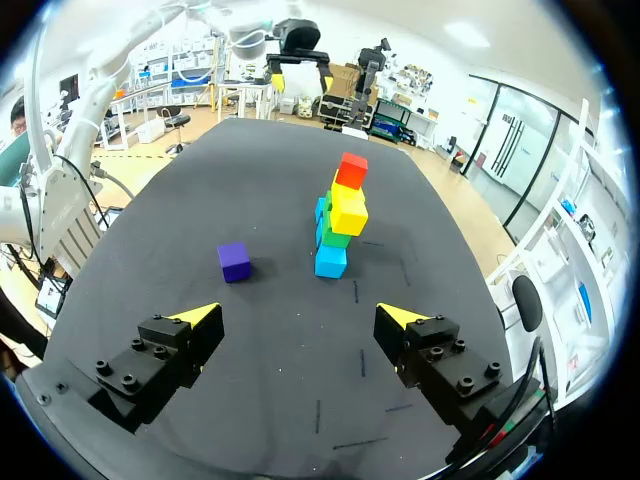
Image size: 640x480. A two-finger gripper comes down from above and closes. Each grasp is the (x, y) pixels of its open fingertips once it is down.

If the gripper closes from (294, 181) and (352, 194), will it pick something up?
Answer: No

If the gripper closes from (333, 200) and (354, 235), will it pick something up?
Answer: No

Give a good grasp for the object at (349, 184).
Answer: [[320, 181], [374, 194]]

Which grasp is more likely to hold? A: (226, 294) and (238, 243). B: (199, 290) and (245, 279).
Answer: A

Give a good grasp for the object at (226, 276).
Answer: [[212, 271], [256, 262]]

